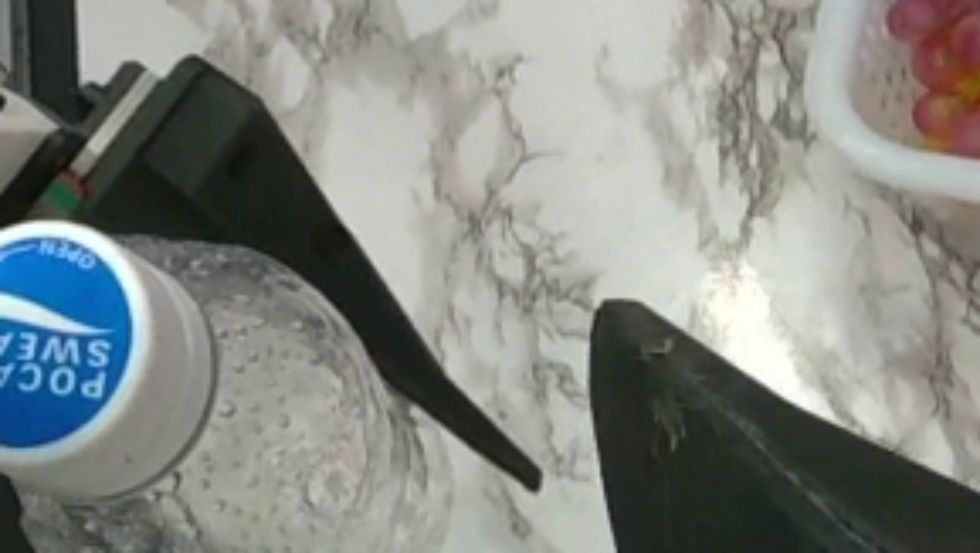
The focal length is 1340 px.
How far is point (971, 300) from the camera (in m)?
0.485
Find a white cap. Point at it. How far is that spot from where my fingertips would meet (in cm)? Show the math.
Where the fingertips would meet: at (259, 336), depth ≈ 14.9 cm
White cap: at (83, 347), depth ≈ 14.6 cm
Ahead = object depth - fingertip depth = 14.6 - 14.9 = -0.3 cm
Right of the fingertips ≈ -1.9 cm
Down from the fingertips ≈ 0.1 cm
Straight-line distance = sqrt(ahead^2 + right^2 + down^2) = sqrt((-0.3)^2 + (-1.9)^2 + 0.1^2) = 1.9 cm
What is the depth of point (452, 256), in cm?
56.9
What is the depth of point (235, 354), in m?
0.179
